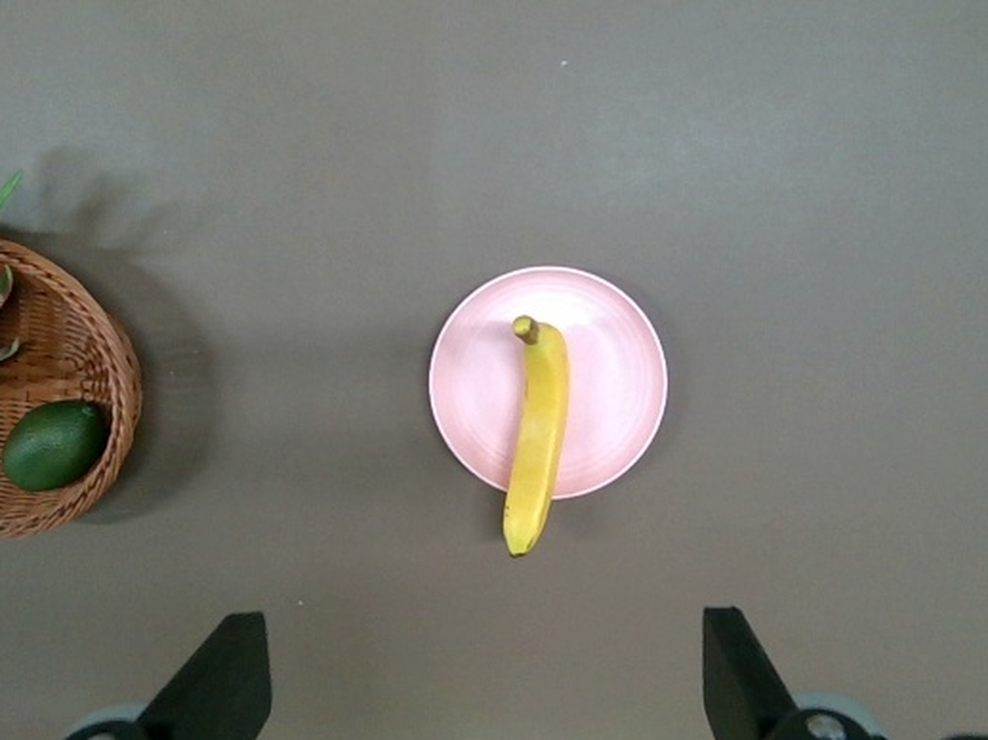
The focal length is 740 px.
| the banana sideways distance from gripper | Right by 2.2 centimeters |
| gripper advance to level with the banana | 41.5 centimeters |
